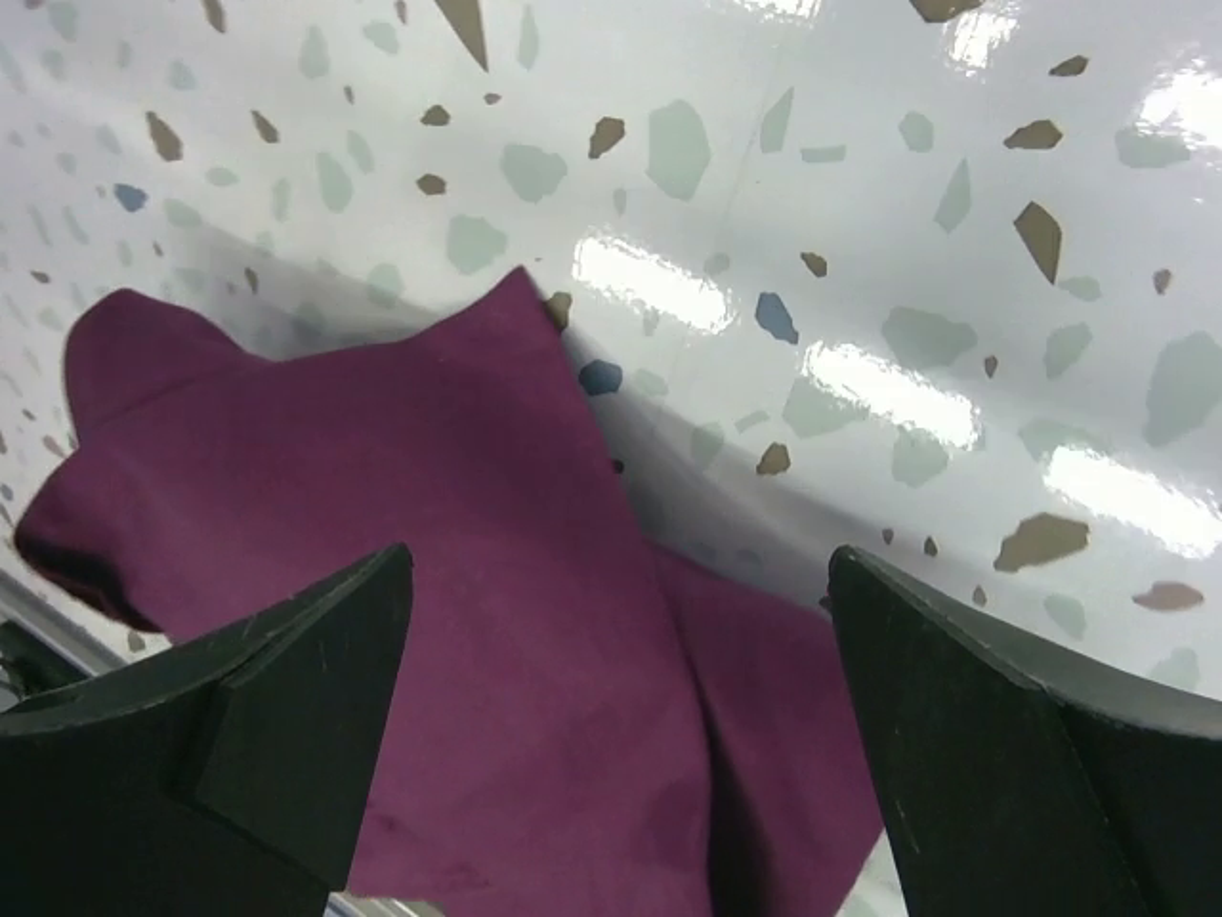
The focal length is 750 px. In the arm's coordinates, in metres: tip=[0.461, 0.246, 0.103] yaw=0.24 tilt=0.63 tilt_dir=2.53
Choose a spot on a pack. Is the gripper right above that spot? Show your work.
Pack: pixel (440, 574)
Spot straight below the gripper: (750, 423)
Offset right in the picture: about -0.068 m
Offset up in the picture: about -0.035 m
Picture right, in the arm's axes = (cos(yaw), sin(yaw)) = (cos(0.24), sin(0.24)) = (0.971, 0.238)
Picture up, in the arm's axes = (-sin(yaw), cos(yaw)) = (-0.238, 0.971)
Move = offset right * picture right + offset up * picture up = -0.068 * (0.971, 0.238) + (-0.035) * (-0.238, 0.971) = (-0.058, -0.050) m
Goal = tip + move = (0.461, 0.246) + (-0.058, -0.050) = (0.403, 0.196) m
Distance to move = sqrt((-0.058)^2 + (-0.050)^2) = 0.077 m
Lined up (within 0.02 m)? 0.077 >= 0.02, so no
